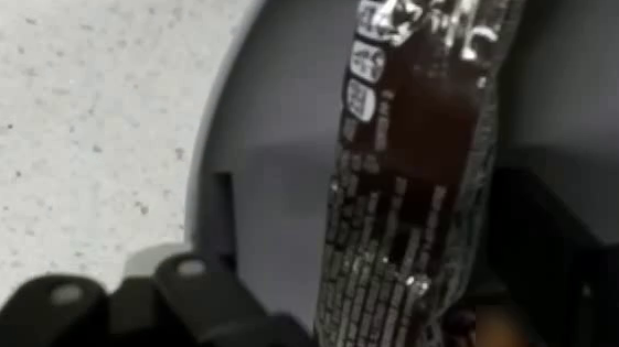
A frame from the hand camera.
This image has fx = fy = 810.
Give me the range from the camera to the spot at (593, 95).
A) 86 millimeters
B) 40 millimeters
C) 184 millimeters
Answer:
C) 184 millimeters
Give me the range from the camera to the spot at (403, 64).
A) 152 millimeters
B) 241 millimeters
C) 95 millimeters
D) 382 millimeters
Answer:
A) 152 millimeters
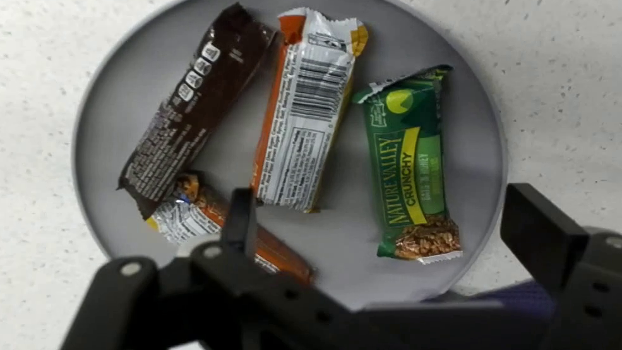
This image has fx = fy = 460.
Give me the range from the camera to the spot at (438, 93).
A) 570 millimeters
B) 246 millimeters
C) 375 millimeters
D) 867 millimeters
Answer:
B) 246 millimeters
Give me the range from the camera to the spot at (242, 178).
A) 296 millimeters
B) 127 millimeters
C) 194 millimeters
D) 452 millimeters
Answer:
A) 296 millimeters
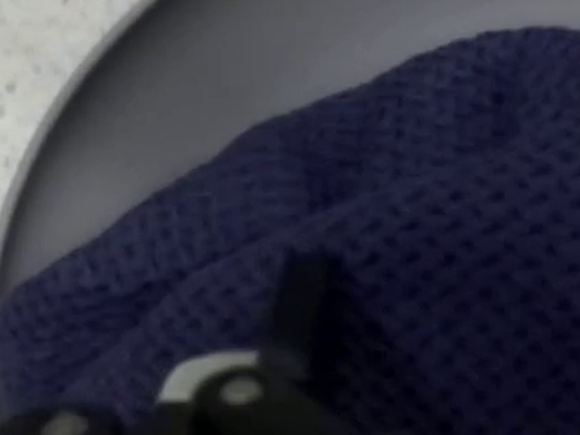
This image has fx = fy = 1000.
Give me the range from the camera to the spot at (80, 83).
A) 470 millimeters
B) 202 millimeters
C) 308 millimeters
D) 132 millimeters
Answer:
B) 202 millimeters
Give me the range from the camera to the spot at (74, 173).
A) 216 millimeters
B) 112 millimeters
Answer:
A) 216 millimeters
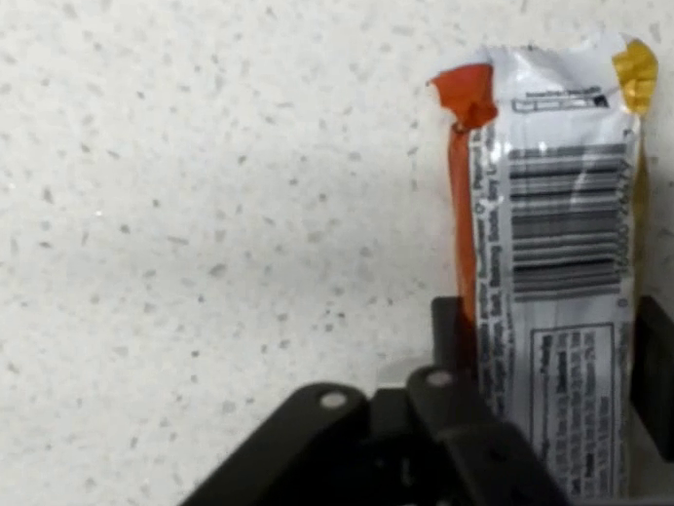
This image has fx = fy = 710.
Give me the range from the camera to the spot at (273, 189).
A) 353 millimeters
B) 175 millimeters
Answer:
B) 175 millimeters
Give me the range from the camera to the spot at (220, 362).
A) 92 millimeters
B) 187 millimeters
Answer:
B) 187 millimeters
